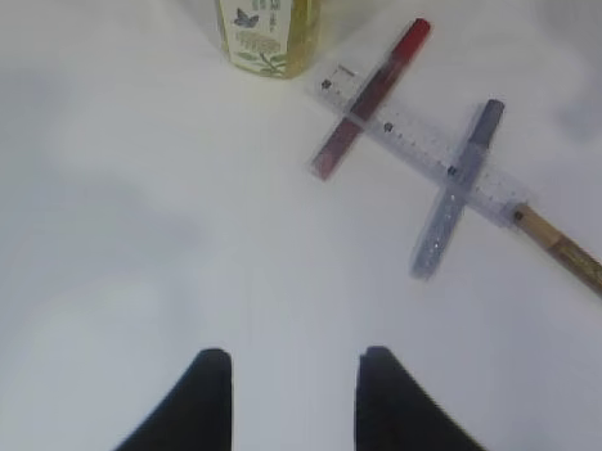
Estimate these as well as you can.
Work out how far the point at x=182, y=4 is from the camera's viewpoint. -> ~44.2 cm
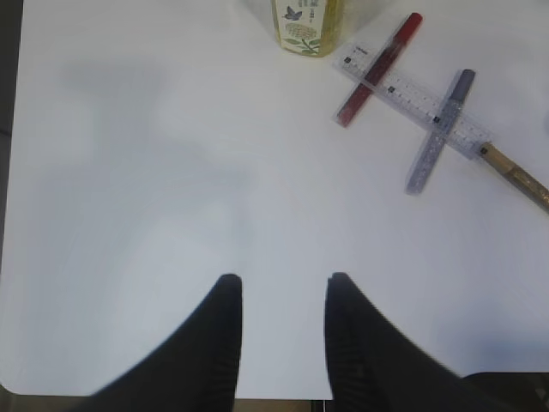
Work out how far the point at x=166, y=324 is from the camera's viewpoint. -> ~39.4 cm
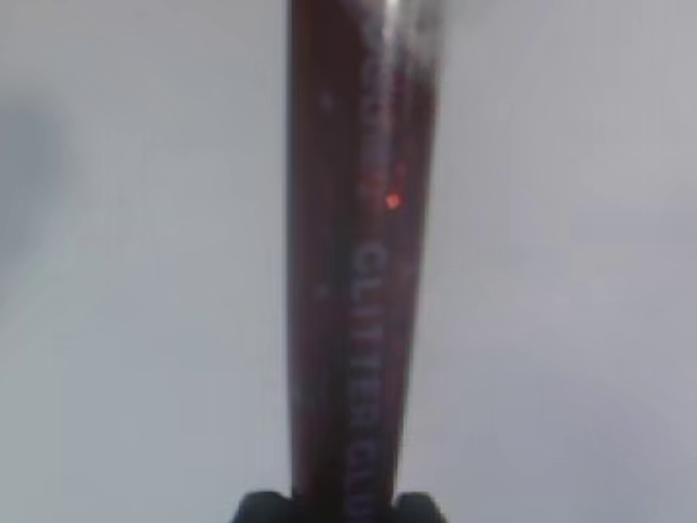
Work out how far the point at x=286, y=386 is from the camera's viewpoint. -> ~24.7 cm
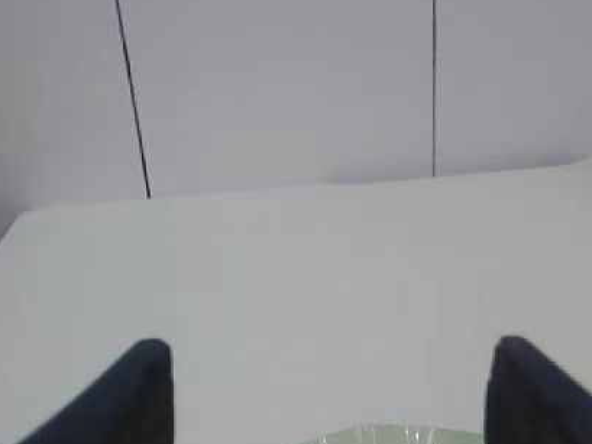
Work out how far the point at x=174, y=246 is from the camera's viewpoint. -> ~82.0 cm
